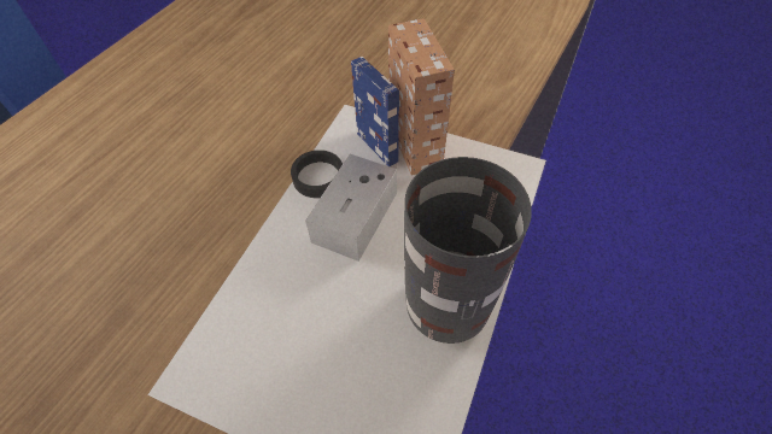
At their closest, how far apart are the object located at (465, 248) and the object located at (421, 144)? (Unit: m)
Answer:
0.190
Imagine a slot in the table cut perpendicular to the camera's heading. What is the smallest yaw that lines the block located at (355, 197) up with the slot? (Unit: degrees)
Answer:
66
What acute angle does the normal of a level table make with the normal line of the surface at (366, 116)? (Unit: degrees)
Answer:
90
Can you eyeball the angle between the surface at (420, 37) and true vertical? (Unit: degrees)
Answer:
90
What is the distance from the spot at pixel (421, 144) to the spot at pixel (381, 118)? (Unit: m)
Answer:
0.080
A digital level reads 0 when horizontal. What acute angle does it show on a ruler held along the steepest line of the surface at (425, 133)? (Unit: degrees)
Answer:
90
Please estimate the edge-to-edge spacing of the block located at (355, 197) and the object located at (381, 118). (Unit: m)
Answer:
0.049
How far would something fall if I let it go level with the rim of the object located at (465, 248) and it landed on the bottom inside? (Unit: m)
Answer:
0.249
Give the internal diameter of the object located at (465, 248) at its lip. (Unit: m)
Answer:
0.136
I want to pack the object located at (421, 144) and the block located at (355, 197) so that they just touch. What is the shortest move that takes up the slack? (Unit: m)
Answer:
0.049
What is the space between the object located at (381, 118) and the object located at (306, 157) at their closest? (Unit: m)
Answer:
0.071
